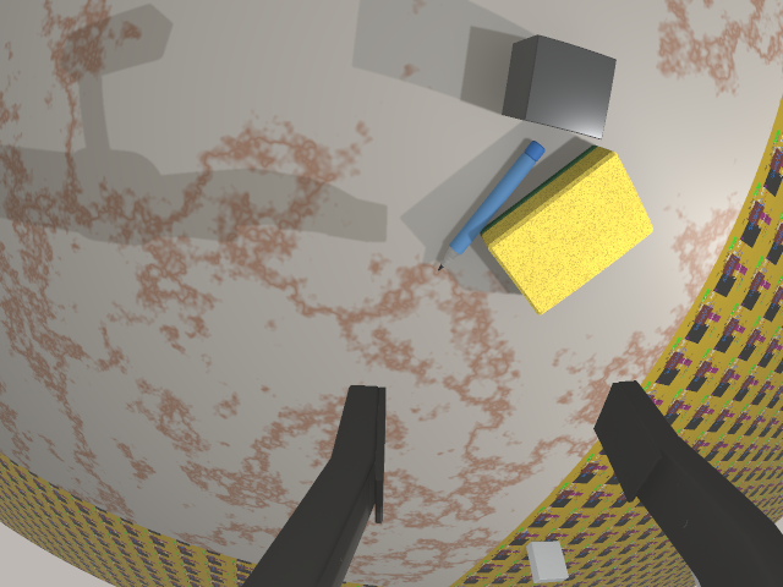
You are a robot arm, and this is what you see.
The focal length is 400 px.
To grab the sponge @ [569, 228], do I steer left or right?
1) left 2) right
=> 2
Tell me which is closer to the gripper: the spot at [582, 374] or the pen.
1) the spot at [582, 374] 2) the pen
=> 2
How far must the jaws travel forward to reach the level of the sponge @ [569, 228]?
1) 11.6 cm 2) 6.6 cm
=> 1
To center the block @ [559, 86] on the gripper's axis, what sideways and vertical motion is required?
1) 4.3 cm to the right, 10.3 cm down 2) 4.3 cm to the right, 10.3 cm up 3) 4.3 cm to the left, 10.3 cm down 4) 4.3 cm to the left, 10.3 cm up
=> 2
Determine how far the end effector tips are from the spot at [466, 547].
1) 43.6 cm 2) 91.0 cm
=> 1
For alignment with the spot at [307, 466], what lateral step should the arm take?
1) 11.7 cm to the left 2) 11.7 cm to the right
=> 1
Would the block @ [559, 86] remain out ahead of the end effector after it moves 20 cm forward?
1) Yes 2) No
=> 2
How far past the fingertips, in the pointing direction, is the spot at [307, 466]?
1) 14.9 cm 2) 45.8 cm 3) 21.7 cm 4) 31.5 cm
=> 1
